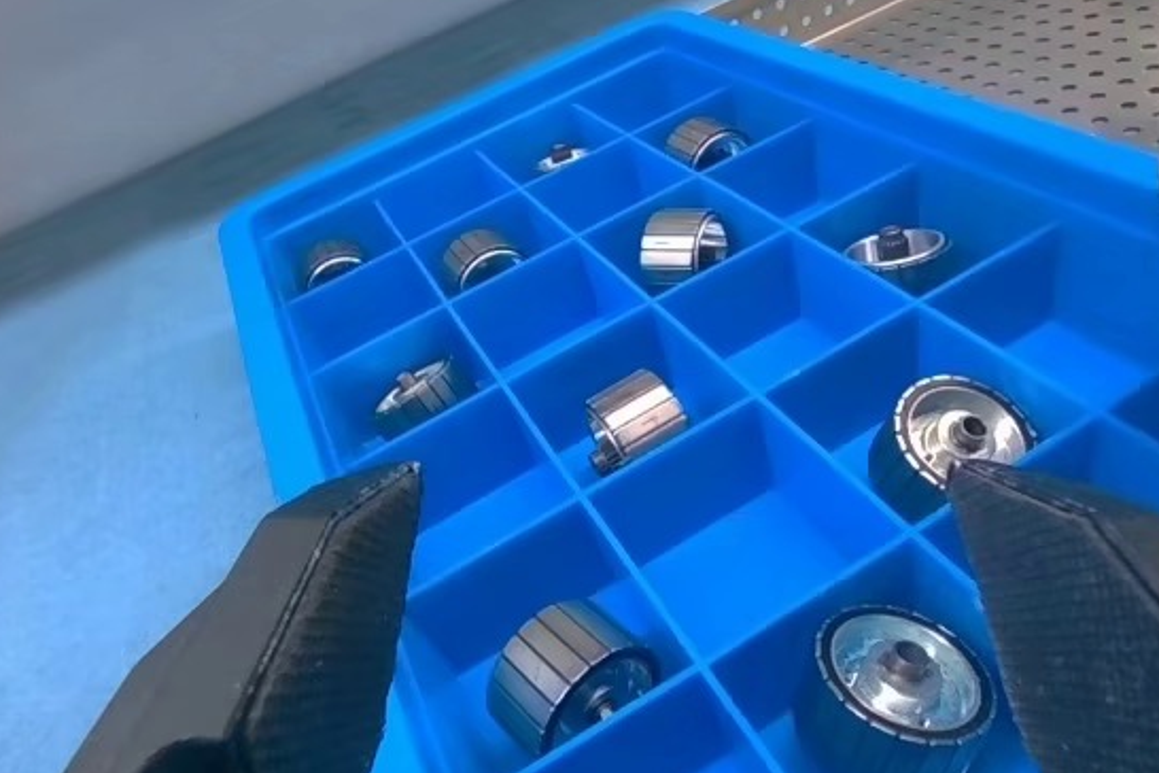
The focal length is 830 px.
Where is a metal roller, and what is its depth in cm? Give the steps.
Position in the image: (569, 670)
Opposite edges: (511, 734), (619, 626)
Apparent span = √((619 − 511)² + (734 − 626)²) = 153 px
Real span ≈ 3.2 cm
Distance = focal length × real span ÷ apparent span = 830 × 3.2 ÷ 153 = 17.4 cm
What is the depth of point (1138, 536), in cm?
7.3
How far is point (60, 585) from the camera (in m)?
0.31
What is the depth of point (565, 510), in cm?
20.2
